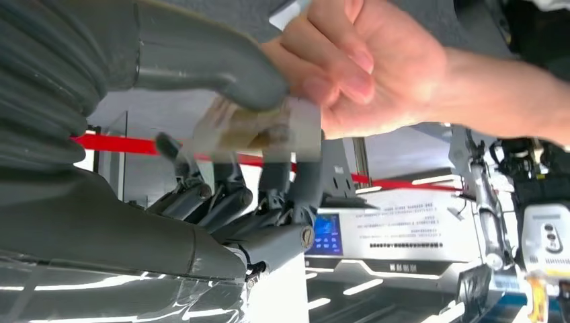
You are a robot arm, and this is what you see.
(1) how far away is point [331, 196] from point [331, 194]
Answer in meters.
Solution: 0.009 m
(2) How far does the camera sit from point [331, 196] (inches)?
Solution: 46.8 in
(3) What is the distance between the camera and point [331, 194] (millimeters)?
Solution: 1189 mm
